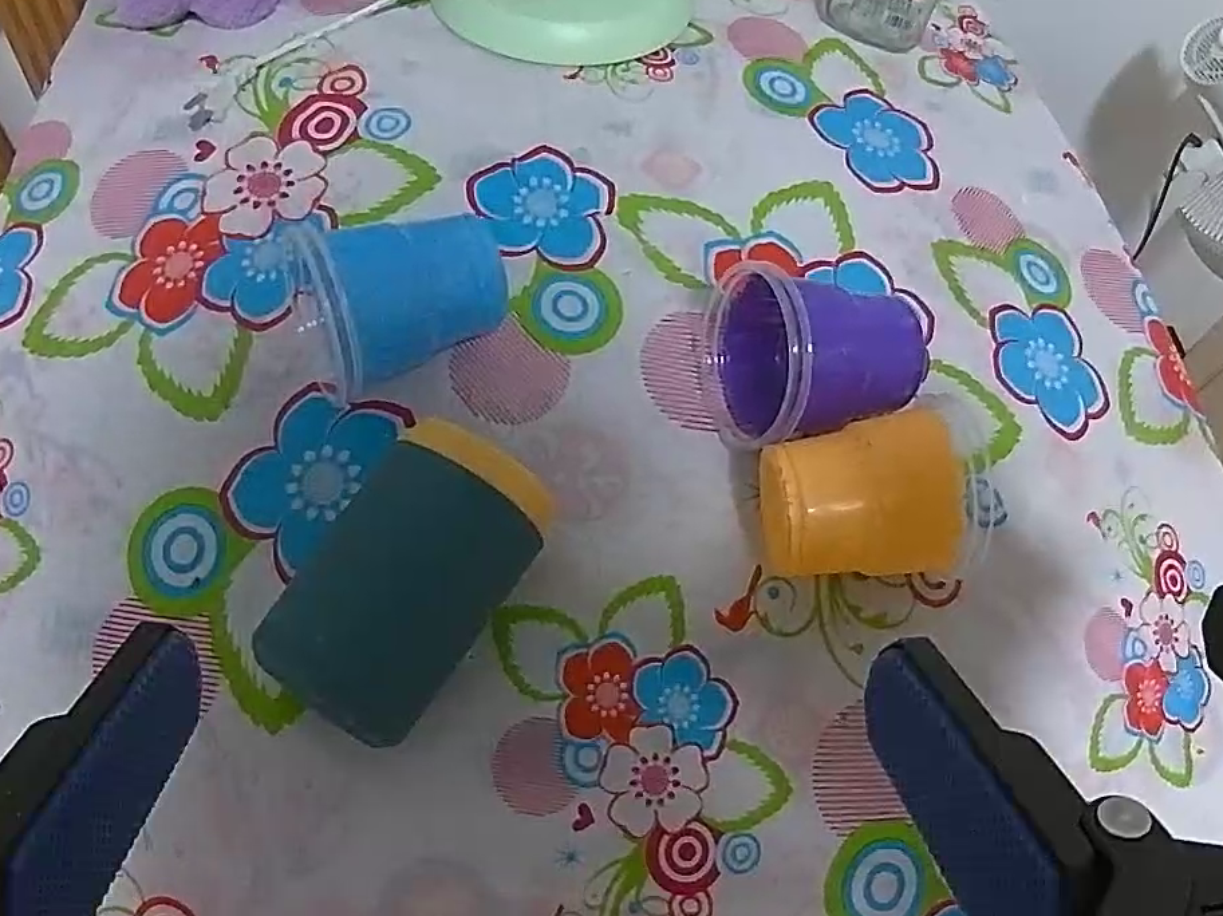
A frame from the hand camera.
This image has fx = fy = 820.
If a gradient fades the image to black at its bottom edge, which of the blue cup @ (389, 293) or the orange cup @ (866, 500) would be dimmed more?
the orange cup
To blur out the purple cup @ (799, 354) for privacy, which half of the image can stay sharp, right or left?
left
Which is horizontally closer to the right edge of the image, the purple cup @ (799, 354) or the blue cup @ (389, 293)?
the purple cup
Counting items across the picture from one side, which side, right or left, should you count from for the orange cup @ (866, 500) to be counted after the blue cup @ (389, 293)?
left
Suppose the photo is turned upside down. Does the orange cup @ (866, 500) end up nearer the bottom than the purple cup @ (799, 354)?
no
